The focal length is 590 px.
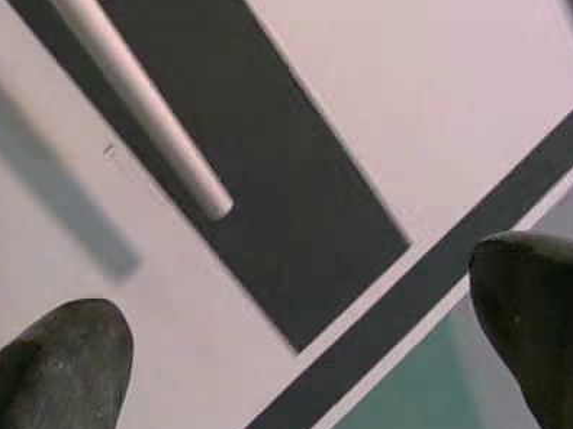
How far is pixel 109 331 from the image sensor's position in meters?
0.090

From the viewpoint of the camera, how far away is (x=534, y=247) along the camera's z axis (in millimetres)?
91

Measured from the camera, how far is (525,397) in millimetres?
87

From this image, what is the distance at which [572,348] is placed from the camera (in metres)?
0.081

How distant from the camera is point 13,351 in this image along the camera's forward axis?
0.070 m

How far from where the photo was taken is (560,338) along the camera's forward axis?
0.083m

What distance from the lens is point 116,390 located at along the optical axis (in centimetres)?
9.1

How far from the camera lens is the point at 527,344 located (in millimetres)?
87
